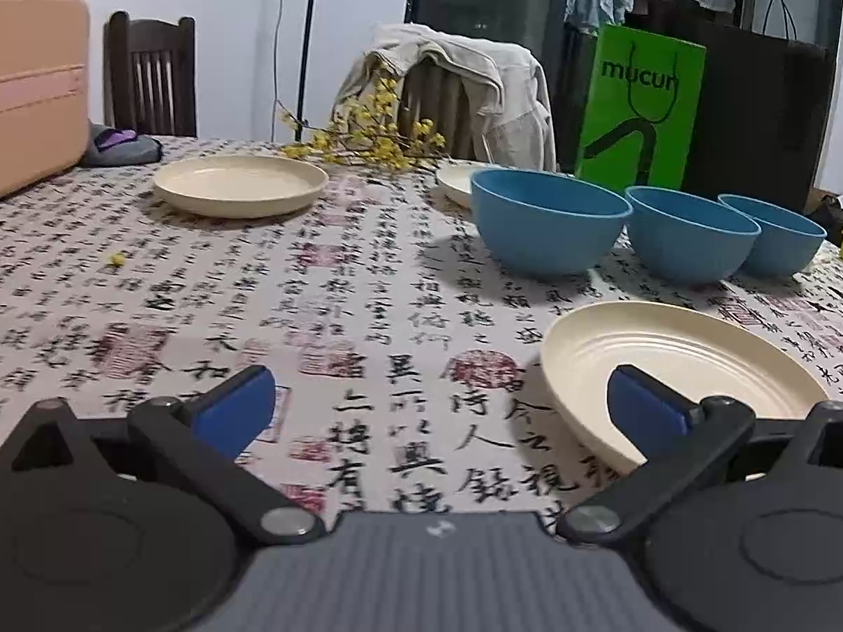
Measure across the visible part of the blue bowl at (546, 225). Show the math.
True size ≈ 12.4 cm
Opposite edges: (474, 217), (619, 232)
Apparent size = √((619 − 474)² + (232 − 217)²) = 146 px
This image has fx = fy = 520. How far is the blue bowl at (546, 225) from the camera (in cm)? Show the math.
Distance = focal length × true size ÷ apparent size = 520 × 12.4 ÷ 146 = 44.2 cm
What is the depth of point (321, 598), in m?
0.046
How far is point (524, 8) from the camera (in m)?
2.183
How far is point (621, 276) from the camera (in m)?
0.494
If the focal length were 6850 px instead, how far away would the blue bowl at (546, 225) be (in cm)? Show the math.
Distance = focal length × true size ÷ apparent size = 6850 × 12.4 ÷ 146 = 581.8 cm
